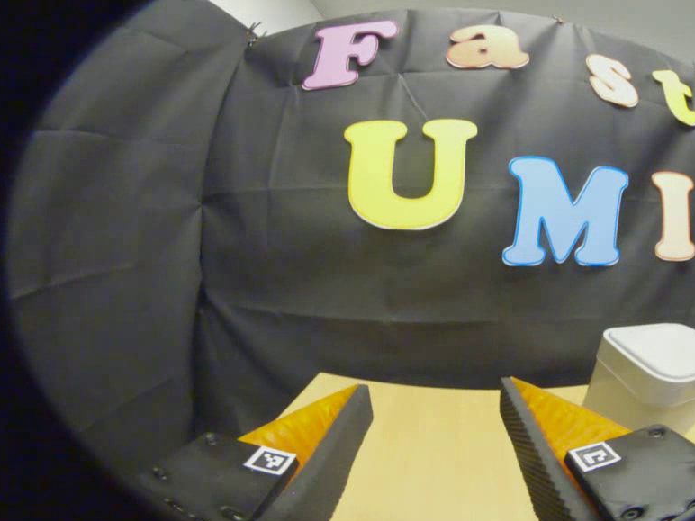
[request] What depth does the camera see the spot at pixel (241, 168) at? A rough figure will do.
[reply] 78 cm
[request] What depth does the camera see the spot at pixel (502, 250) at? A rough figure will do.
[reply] 57 cm
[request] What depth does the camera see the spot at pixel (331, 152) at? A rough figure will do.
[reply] 69 cm
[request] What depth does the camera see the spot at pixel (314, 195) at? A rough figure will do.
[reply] 71 cm
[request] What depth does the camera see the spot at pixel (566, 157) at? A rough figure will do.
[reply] 49 cm
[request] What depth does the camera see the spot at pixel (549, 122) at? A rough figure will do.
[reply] 49 cm
